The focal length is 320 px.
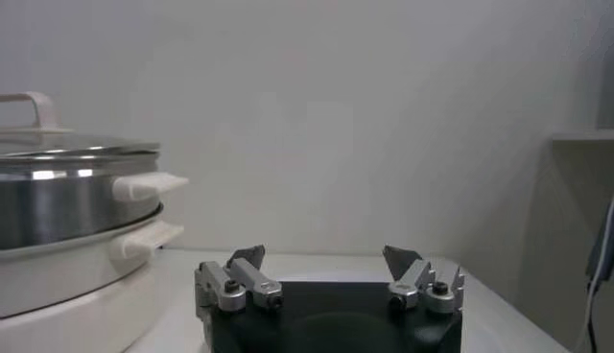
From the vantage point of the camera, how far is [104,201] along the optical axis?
29.5 cm

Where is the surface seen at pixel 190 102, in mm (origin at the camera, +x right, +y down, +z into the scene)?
(-249, -157, 649)

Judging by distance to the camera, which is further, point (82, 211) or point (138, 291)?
point (138, 291)

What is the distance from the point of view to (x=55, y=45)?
63.6 cm

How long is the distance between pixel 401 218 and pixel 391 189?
0.220ft

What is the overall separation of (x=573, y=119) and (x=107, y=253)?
86.4 cm

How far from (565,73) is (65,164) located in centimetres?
86.4

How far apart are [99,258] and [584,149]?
34.94 inches

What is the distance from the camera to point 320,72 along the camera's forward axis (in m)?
0.643

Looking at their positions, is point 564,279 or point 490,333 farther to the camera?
point 564,279

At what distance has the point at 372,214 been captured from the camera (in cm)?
67.8

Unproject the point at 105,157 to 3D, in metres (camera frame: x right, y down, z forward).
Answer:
(-0.196, -0.019, 0.297)

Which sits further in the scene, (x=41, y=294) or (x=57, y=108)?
(x=57, y=108)

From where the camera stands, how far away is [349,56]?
63.9 cm

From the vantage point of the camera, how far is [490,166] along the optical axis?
0.672m

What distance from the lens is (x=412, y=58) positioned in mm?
642

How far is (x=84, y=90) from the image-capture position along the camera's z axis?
2.120 ft
